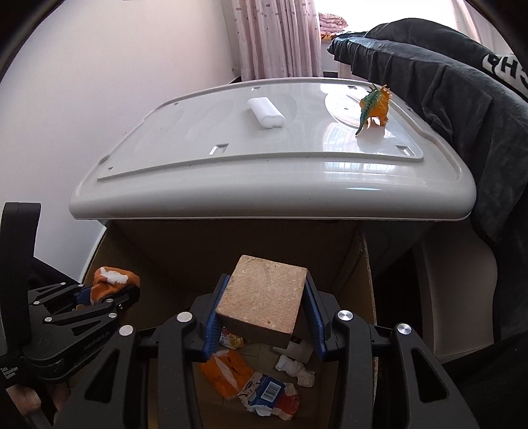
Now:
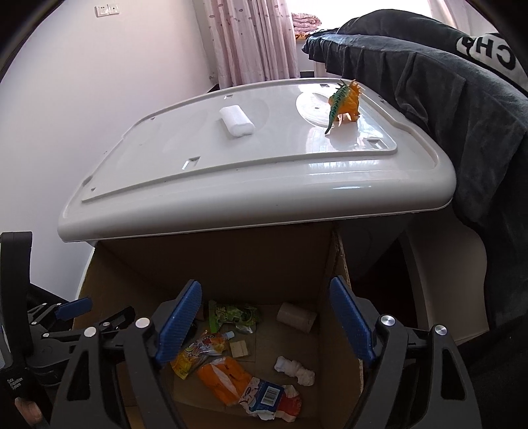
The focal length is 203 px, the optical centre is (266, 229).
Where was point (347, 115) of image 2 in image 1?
[376, 118]
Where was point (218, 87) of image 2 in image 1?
[240, 80]
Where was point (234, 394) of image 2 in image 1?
[234, 388]
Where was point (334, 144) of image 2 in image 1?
[363, 146]
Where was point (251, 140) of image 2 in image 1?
[281, 133]
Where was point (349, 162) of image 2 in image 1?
[378, 165]
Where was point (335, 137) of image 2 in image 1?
[364, 139]
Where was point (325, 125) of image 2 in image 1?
[355, 127]
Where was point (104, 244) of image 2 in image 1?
[117, 224]
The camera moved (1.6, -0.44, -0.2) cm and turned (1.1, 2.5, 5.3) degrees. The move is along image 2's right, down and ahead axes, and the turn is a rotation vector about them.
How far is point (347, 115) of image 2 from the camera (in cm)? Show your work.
Same point in image 1: (376, 118)
Lens distortion: too large to triangulate
Estimated depth ≈ 24.5 cm
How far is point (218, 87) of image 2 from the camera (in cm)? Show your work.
Same point in image 1: (240, 80)
Lens distortion: too large to triangulate
Estimated depth ≈ 166.3 cm
